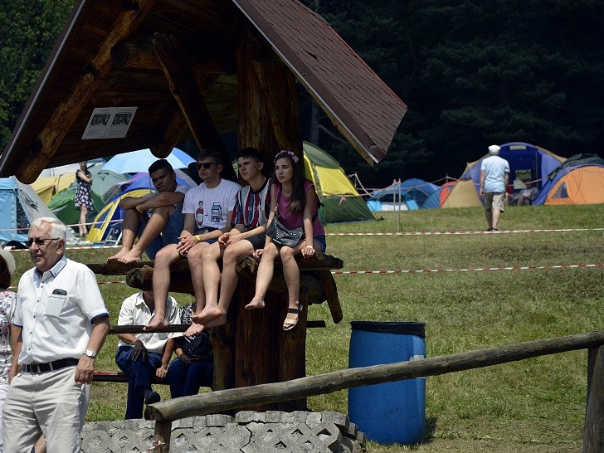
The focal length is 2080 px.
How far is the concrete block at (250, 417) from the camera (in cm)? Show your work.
Edges: (234, 417), (265, 417)
Real size ≈ 21.1 cm
Size in the image = 265 - 234 = 31 px
Distance = focal length × real size / size in the image = 2080 × 21.1 / 31 = 1415.7 cm
